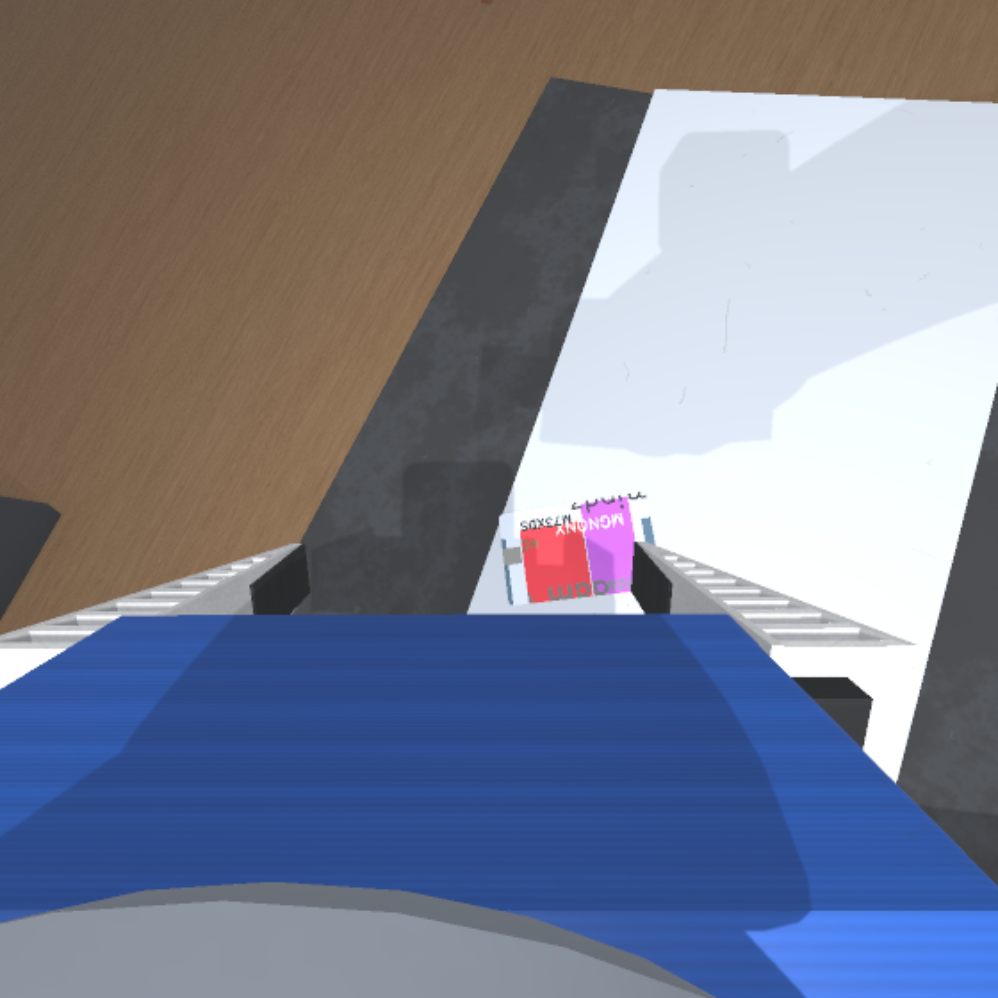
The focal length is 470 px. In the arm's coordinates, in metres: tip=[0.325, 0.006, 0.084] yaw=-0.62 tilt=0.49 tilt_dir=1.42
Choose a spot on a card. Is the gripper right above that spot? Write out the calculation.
Card: at (572, 548)
Going straight down, the gripper lands at: (541, 580)
Offset right in the image ≈ 0.019 m
Offset up in the image ≈ 0.018 m
Image right, in the arm's axes = (cos(yaw), sin(yaw)) = (cos(-0.62), sin(-0.62)) = (0.814, -0.581)
Image up, in the arm's axes = (-sin(yaw), cos(yaw)) = (0.581, 0.814)
Move = offset right · image right + offset up · image up = 0.019 · (0.814, -0.581) + 0.018 · (0.581, 0.814) = (0.026, 0.004) m
Goal = tip + move = (0.325, 0.006) + (0.026, 0.004) = (0.351, 0.010) m
Length of the move = √(0.026² + 0.004²) = 0.026 m
Lined up (within 0.02 m)? 0.026 ≥ 0.02, so no
